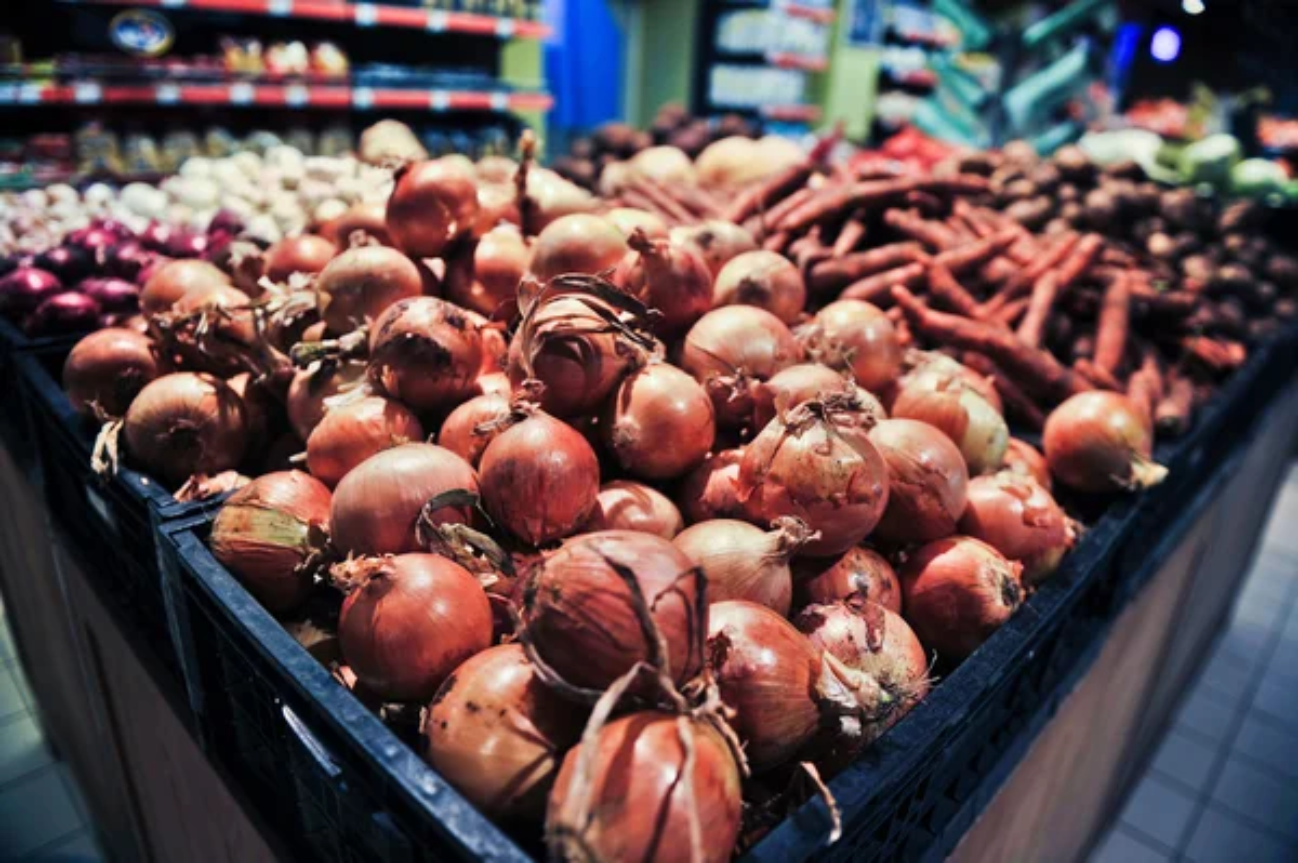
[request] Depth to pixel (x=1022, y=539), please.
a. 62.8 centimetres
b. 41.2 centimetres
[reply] a.
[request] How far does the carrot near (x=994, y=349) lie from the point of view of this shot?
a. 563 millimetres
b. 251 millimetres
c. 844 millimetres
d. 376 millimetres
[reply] c.
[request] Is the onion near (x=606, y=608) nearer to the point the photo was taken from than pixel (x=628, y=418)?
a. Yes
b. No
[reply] a.
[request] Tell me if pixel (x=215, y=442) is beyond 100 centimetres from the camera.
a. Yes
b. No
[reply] b.
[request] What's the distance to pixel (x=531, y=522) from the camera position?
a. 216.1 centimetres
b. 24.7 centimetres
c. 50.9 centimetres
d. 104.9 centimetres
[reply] c.
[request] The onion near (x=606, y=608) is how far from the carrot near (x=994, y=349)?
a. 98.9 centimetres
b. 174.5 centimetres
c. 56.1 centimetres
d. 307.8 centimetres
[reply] c.
